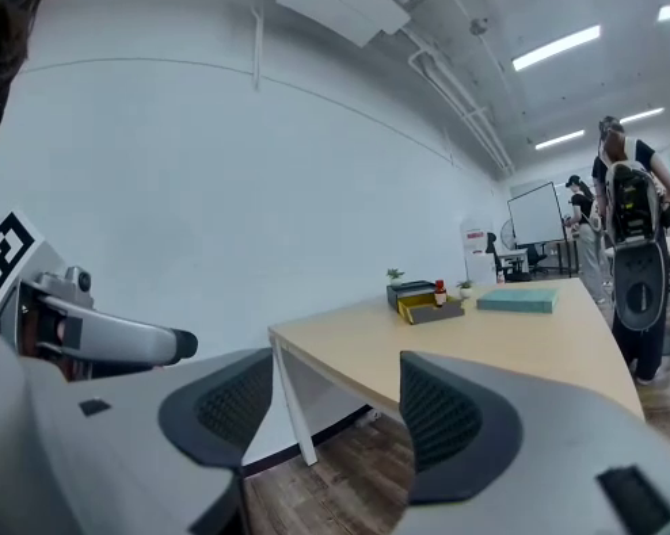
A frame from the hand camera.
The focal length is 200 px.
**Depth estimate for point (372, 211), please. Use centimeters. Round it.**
137 cm

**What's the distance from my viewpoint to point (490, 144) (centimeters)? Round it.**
290 cm

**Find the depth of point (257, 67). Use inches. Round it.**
35 in

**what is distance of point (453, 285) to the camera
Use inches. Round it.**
80 in

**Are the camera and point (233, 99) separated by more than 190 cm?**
No

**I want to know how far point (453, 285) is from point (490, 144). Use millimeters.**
3100 mm

